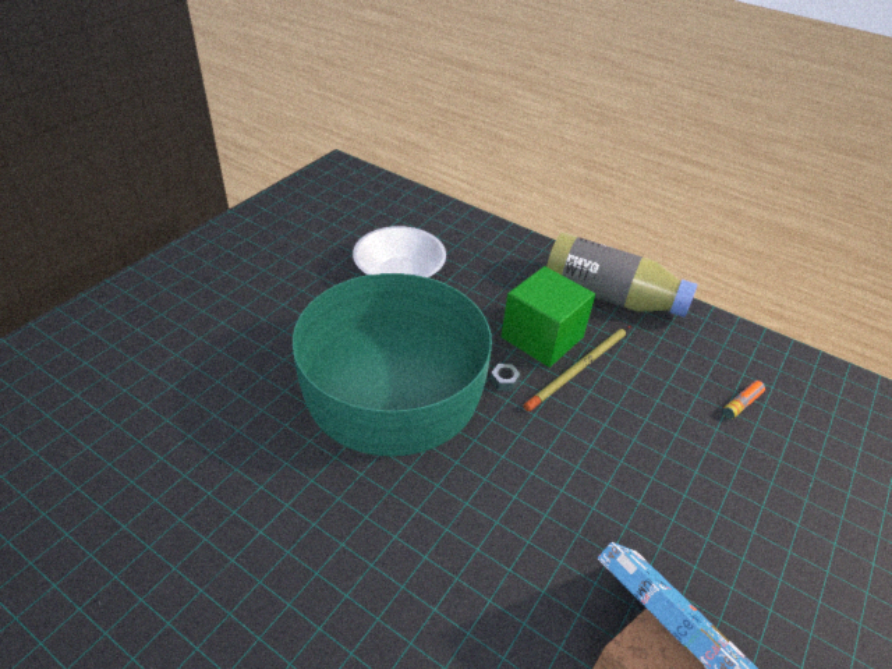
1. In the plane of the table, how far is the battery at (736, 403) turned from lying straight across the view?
41°
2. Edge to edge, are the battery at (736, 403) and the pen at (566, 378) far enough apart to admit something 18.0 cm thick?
No
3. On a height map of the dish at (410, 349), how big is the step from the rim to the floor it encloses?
4.8 cm
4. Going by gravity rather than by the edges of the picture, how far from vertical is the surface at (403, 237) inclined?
45°
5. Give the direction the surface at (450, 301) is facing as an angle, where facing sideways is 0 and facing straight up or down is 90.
1°
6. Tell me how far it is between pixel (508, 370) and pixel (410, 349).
8.0 cm
